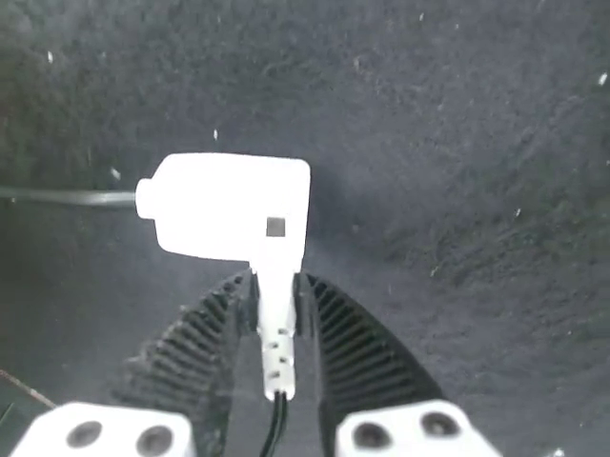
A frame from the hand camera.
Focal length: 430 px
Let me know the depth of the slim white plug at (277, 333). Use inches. 4.8 inches
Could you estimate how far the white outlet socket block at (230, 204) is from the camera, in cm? 13.2 centimeters
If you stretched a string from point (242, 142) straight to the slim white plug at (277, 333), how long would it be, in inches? 2.4 inches
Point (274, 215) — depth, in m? 0.130 meters
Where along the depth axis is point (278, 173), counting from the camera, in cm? 13.3 centimeters
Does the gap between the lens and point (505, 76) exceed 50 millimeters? Yes
